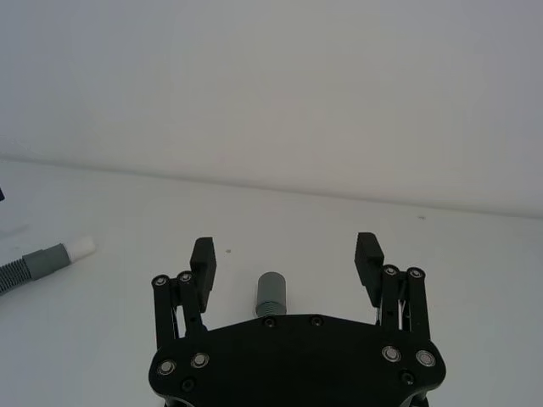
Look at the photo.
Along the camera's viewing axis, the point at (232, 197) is 20.9 inches out.
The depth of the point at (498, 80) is 16.5 inches.
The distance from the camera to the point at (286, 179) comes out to 21.6 inches.
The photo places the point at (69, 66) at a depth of 20.2 inches.
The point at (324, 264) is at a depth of 16.1 inches.
